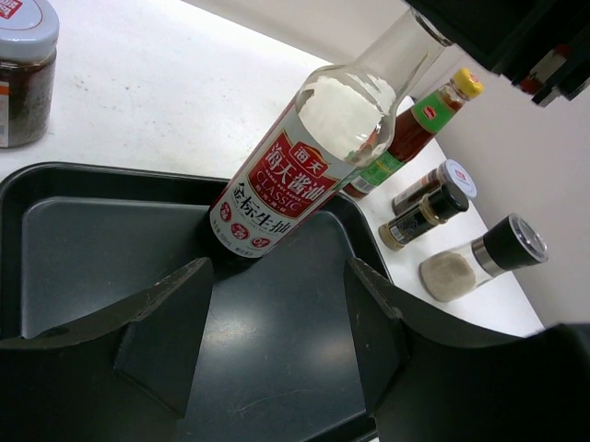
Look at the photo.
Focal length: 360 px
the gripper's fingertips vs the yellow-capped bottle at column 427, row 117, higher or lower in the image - lower
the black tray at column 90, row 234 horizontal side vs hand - left
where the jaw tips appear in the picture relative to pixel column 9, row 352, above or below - above
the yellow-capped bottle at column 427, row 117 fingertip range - 31.3 cm
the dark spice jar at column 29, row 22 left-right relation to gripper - left
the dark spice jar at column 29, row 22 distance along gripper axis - 14.0 cm
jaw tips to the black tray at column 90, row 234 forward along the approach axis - 7.9 cm
